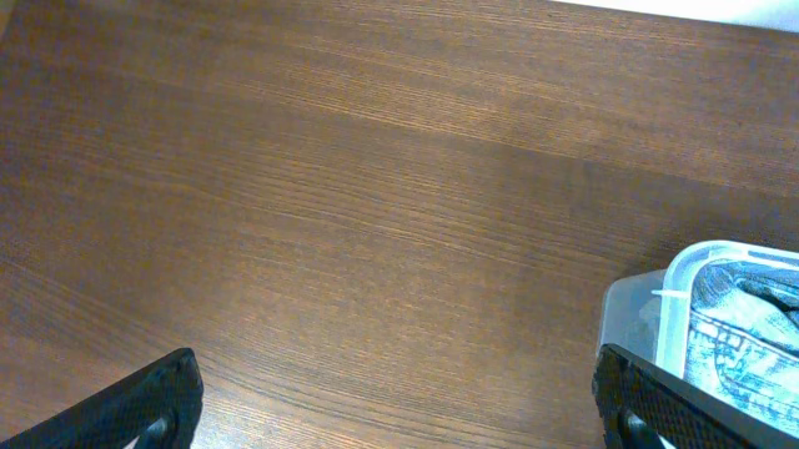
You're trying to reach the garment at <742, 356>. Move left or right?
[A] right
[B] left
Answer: A
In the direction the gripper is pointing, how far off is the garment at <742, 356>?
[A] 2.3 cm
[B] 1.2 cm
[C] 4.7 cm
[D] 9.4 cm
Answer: D
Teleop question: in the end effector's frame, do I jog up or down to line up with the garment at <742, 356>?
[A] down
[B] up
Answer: A
